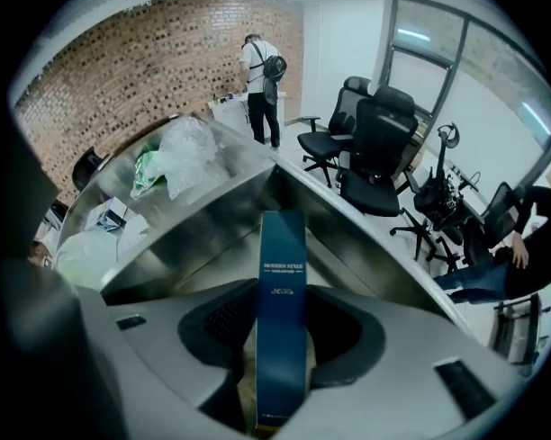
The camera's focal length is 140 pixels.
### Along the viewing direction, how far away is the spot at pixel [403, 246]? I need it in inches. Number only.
42.9

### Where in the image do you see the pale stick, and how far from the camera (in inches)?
Not in this picture

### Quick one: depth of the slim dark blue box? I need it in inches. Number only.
3.9

